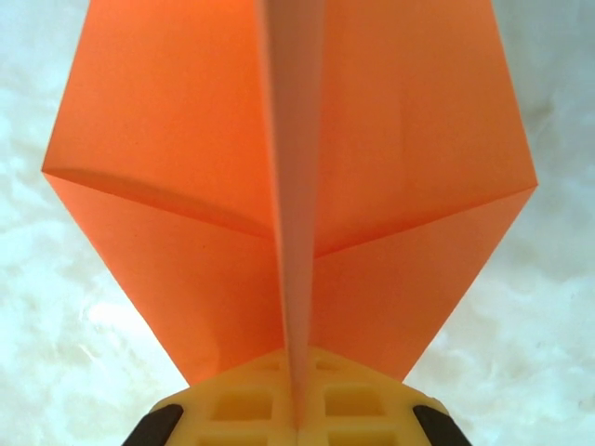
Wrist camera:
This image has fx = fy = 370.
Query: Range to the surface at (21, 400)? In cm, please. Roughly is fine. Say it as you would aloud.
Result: Fifteen centimetres
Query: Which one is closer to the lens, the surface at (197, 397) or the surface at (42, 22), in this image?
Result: The surface at (197, 397)
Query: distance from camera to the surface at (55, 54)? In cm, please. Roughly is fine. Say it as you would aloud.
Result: Twelve centimetres
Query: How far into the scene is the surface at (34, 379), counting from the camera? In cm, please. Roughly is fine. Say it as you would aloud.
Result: Fifteen centimetres
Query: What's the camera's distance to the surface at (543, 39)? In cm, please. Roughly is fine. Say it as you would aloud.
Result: Eleven centimetres
